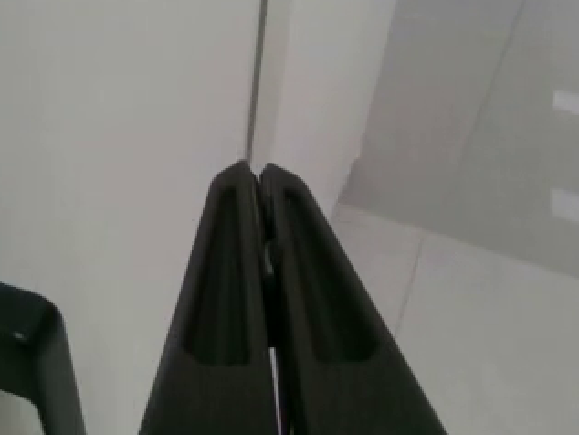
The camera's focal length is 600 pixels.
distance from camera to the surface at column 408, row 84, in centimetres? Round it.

103 centimetres

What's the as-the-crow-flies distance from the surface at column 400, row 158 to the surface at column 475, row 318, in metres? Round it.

0.32 metres

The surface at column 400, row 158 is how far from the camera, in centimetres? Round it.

113 centimetres

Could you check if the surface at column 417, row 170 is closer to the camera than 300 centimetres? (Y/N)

Y

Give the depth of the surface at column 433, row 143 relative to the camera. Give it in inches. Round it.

43 inches

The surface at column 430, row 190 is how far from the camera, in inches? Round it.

46 inches

